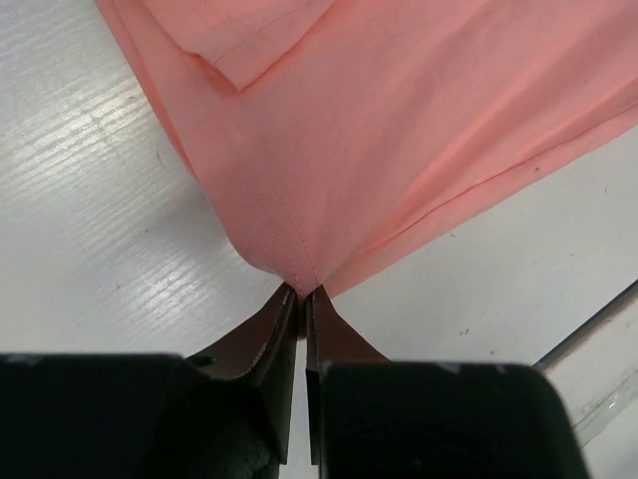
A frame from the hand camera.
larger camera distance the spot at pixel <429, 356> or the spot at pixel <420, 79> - the spot at pixel <429, 356>
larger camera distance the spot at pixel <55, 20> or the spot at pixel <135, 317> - the spot at pixel <135, 317>
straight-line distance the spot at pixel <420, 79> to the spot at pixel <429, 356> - 20.2cm
